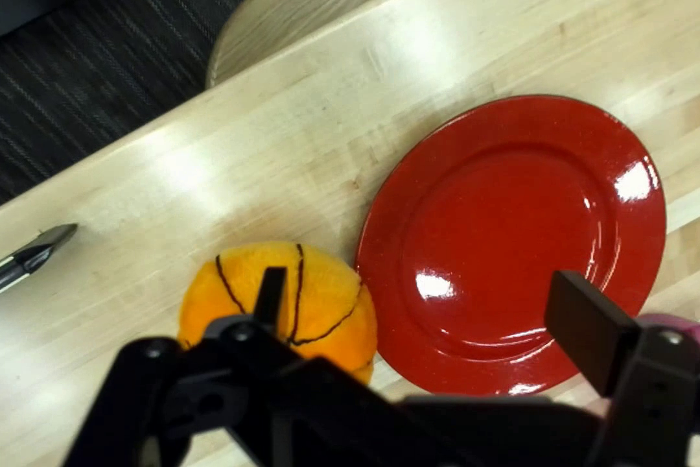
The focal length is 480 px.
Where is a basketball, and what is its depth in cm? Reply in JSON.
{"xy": [332, 291], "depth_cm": 29.8}
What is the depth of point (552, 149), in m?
0.373
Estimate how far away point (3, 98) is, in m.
1.237
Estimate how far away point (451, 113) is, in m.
0.367
